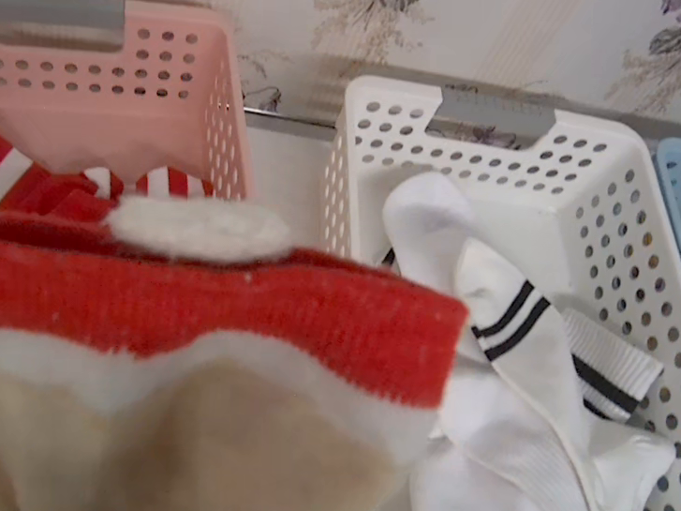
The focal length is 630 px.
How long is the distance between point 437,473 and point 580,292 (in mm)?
186

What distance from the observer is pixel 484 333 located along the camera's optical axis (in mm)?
376

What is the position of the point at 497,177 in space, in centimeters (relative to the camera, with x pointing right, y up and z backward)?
(11.0, 5.3, -47.7)

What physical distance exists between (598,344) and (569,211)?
0.110m

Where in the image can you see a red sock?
(199, 319)

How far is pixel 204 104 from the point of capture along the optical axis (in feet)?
1.370

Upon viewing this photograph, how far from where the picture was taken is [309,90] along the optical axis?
1.559 feet

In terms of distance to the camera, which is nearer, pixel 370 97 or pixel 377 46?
pixel 370 97

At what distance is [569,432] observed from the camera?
356 mm

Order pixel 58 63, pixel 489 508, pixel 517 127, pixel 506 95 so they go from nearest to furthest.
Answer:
pixel 489 508 → pixel 58 63 → pixel 517 127 → pixel 506 95

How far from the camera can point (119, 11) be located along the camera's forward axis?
355mm

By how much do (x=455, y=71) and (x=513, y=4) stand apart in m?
0.060

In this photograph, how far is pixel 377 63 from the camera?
46.5cm

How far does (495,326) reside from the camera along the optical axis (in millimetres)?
388

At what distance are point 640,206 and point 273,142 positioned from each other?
0.247m

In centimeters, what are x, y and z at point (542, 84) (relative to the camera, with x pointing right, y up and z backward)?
(14.8, 12.0, -50.0)

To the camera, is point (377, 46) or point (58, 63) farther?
point (377, 46)

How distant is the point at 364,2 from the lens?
1.389ft
